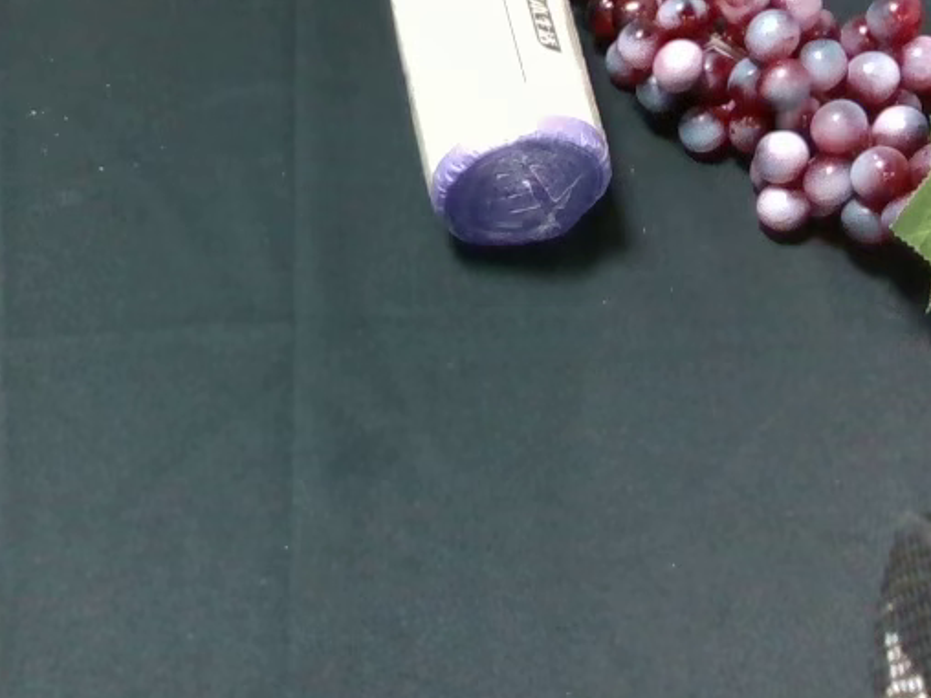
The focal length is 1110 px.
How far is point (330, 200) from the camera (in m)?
0.432
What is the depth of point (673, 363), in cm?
39.5
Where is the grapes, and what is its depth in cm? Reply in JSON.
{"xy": [765, 68], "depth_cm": 40.3}
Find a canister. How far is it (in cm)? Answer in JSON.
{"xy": [493, 68], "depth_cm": 38.4}
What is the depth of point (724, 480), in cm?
37.2
